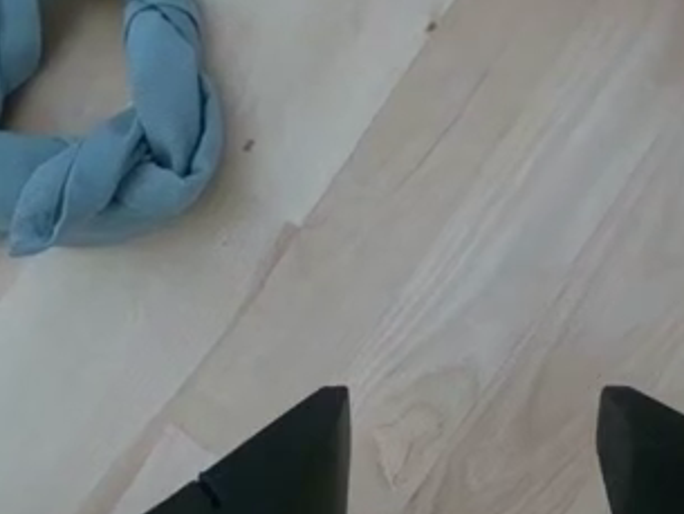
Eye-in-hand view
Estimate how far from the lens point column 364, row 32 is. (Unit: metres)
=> 0.289 m
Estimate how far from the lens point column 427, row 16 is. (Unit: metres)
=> 0.283 m
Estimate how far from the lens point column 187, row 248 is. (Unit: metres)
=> 0.297 m
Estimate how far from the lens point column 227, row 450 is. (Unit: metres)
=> 0.281 m
